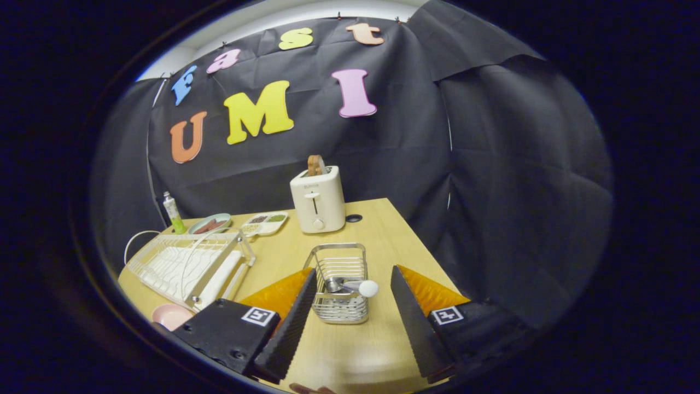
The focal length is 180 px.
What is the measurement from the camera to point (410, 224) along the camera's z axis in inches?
33.22

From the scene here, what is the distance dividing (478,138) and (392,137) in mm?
375

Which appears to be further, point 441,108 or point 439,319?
point 441,108

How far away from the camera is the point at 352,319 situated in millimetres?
176

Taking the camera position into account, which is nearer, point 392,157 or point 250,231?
point 250,231

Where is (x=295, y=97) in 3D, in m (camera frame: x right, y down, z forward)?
(-0.264, -0.526, 0.611)

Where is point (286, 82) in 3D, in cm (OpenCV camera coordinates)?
(-31.3, -62.6, 57.7)

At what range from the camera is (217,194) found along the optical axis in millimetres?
696

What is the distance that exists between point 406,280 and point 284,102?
833mm

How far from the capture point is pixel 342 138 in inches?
27.37

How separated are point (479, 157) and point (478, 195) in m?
0.173

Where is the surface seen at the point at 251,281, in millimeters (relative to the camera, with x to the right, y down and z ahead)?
(-204, 180, 269)

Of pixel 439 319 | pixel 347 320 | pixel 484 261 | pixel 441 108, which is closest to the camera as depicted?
pixel 439 319

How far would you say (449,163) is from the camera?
741 mm

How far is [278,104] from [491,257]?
3.830 feet

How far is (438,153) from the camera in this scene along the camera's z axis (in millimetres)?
725

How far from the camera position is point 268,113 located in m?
0.618

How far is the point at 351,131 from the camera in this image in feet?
2.264

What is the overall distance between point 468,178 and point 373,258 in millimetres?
595

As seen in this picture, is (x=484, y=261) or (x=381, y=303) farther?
(x=484, y=261)

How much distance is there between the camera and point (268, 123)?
2.082 ft

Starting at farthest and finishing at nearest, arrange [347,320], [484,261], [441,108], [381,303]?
[441,108], [484,261], [381,303], [347,320]

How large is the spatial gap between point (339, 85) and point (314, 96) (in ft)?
0.402
